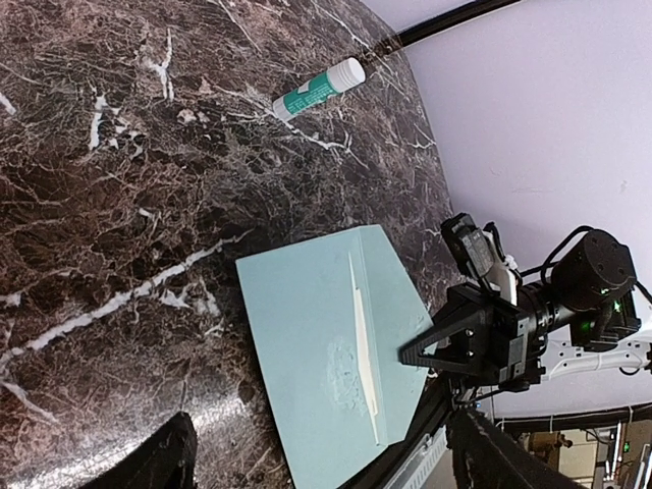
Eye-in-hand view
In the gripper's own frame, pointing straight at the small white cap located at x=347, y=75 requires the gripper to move up.
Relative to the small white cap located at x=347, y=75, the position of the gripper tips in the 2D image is lower.
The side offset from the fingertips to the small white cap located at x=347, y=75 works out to 0.021 metres right.
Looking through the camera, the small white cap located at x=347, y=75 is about 0.259 metres away.
